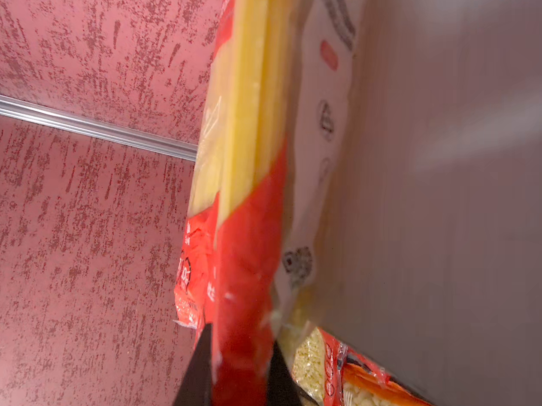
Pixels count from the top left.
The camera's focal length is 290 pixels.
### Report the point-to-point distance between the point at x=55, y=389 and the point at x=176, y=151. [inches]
22.3

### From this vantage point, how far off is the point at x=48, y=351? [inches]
23.0

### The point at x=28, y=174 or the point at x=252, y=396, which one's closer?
point at x=252, y=396

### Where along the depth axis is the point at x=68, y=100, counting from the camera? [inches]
22.4

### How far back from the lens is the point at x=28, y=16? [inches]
13.6

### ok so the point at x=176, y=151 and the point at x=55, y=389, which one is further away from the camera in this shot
point at x=176, y=151

